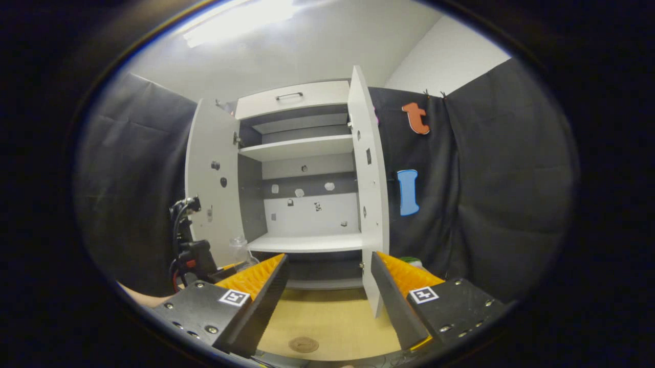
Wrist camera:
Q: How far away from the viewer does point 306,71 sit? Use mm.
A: 1850 mm
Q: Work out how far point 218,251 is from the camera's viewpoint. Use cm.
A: 37.8 cm
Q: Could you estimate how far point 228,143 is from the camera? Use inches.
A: 19.8 in
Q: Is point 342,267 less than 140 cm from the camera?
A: Yes
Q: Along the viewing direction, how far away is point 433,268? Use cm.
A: 91.0 cm
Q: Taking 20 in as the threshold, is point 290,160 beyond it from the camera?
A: Yes
